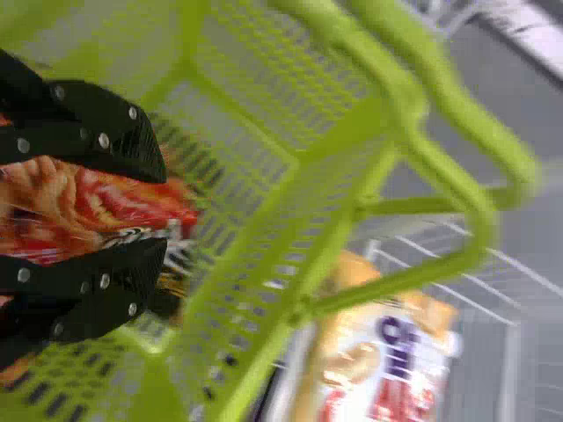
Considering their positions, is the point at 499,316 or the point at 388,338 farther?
the point at 499,316

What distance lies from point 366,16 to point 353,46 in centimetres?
1.0

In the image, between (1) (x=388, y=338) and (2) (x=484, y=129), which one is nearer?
(2) (x=484, y=129)

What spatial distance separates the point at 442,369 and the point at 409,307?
0.070m

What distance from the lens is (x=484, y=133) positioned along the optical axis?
11.7 centimetres

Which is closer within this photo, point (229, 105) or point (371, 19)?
point (371, 19)

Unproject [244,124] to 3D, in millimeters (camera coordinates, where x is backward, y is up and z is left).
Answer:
(-408, 100, 47)

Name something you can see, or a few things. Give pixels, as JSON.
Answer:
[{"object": "red-orange crackers", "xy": [123, 198]}]

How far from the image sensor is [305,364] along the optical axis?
1.049ft

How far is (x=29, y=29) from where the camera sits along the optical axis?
0.205 metres

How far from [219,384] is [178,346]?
3.95 inches

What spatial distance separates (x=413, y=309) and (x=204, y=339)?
21.4 cm

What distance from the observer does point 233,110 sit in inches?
15.95

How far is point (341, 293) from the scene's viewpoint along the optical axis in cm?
18.1

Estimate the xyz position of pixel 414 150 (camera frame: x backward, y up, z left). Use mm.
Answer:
(-114, 19, -42)

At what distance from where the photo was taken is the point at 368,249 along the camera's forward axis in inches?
17.23

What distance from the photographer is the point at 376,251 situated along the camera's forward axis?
17.31 inches

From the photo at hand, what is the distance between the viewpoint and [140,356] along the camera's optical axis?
300 mm
